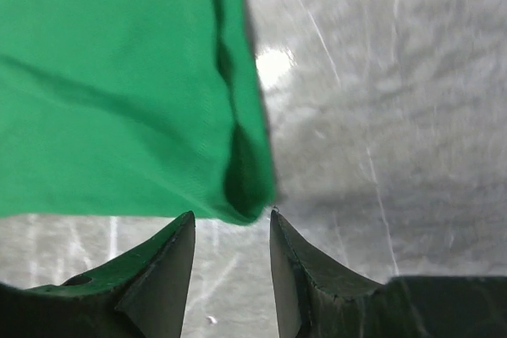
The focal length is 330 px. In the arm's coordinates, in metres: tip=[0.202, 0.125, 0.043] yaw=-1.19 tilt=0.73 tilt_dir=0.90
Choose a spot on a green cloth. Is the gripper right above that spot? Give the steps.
Green cloth: at (112, 101)
Where the gripper would land: (249, 207)
Offset right in the image ~ -0.089 m
Offset up in the image ~ 0.051 m
Image right, in the arm's axes = (cos(yaw), sin(yaw)) = (cos(-1.19), sin(-1.19)) = (0.372, -0.928)
Image up, in the arm's axes = (-sin(yaw), cos(yaw)) = (0.928, 0.372)
Move = offset right * image right + offset up * image up = -0.089 * (0.372, -0.928) + 0.051 * (0.928, 0.372) = (0.014, 0.102) m
Target = tip + move = (0.202, 0.125) + (0.014, 0.102) = (0.216, 0.227) m
Distance to move = sqrt(0.014**2 + 0.102**2) = 0.103 m
Lined up (within 0.02 m)? 0.103 >= 0.02, so no
